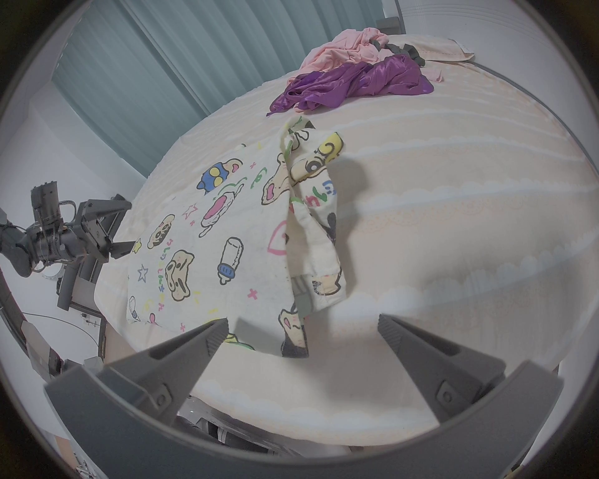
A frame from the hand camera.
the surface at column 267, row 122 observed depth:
309 mm
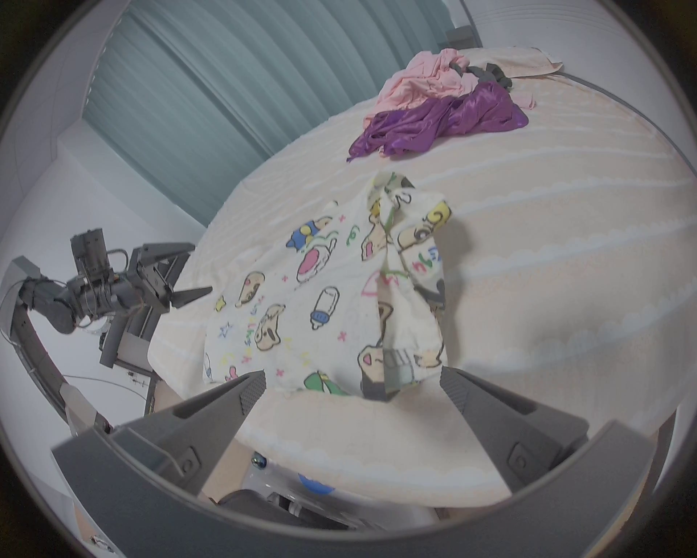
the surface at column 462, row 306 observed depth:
133 mm
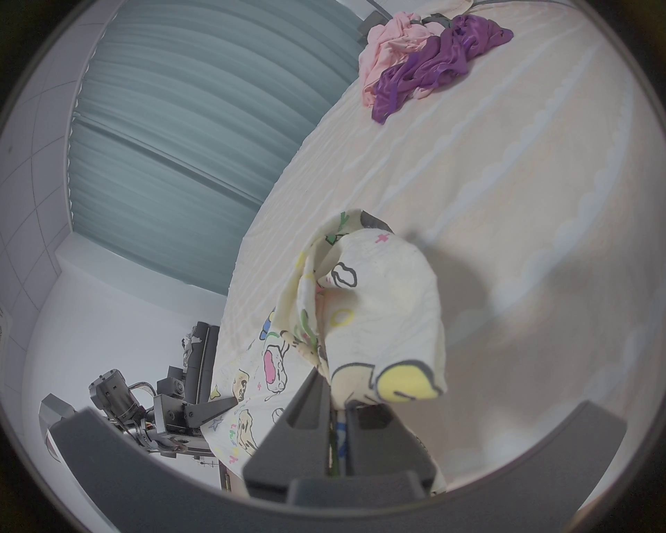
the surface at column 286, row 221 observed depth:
497 mm
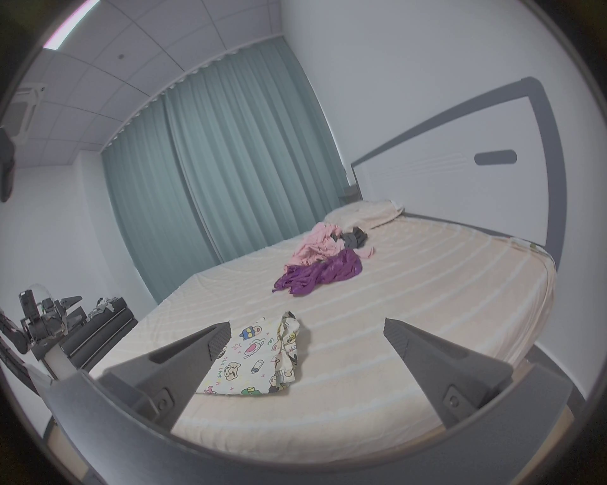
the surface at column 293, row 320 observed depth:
401 mm
